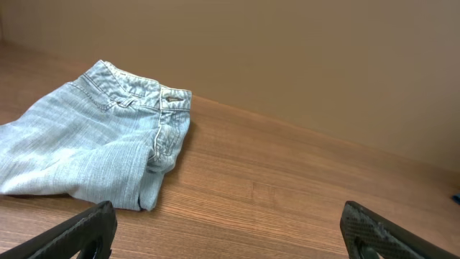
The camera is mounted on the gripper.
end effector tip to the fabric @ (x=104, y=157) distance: 21.4cm.
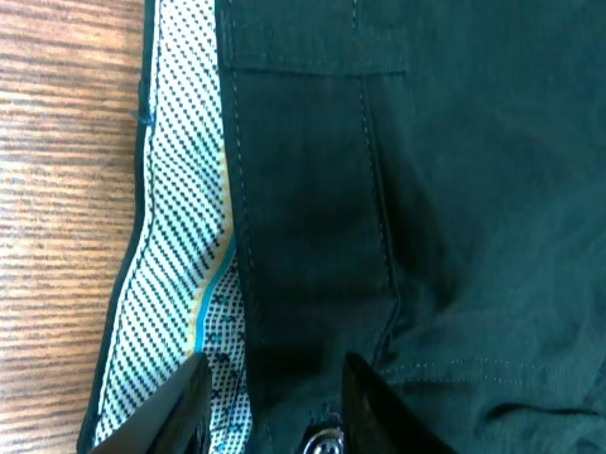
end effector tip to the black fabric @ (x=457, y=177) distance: 8.6cm.
